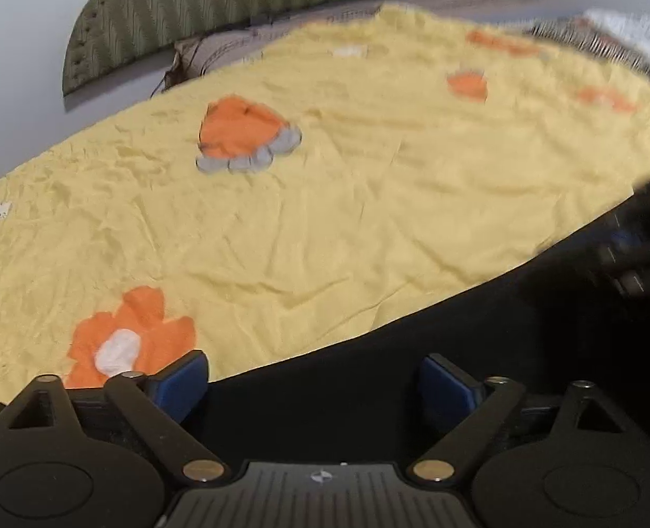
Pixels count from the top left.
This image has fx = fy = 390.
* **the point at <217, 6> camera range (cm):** 103.1
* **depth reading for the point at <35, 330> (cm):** 22.7
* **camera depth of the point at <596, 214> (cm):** 23.0
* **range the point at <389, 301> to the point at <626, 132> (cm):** 32.5
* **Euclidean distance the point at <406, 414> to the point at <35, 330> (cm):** 25.6
